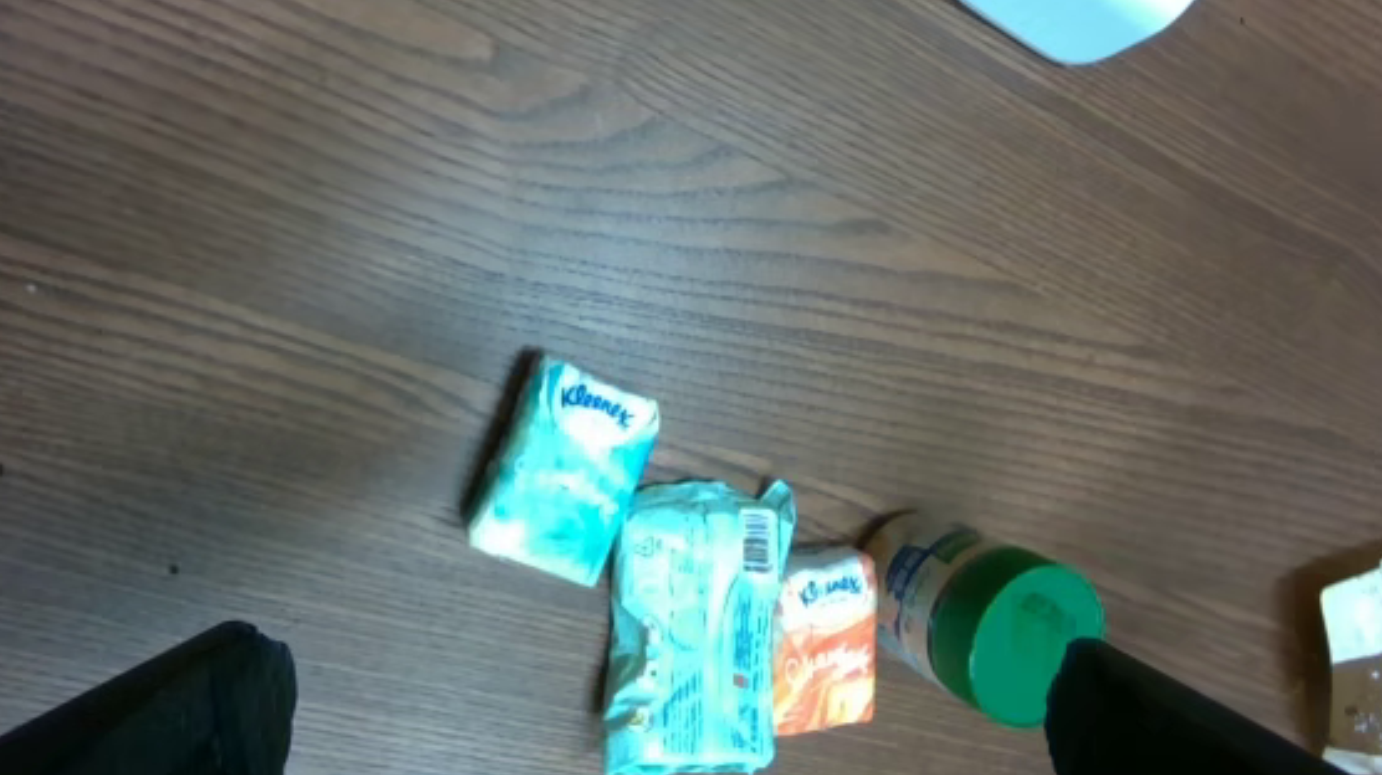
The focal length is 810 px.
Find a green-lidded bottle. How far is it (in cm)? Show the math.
Position in the image: (988, 609)
Opposite edges: (928, 677), (1012, 548)
Size in the image = √((1012 − 928)² + (677 − 548)²) = 154 px
Real size ≈ 6.1 cm
Depth = focal length × real size ÷ size in the image = 810 × 6.1 ÷ 154 = 32.1 cm
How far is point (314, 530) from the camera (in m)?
0.30
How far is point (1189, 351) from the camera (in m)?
0.43
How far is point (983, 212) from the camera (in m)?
0.38
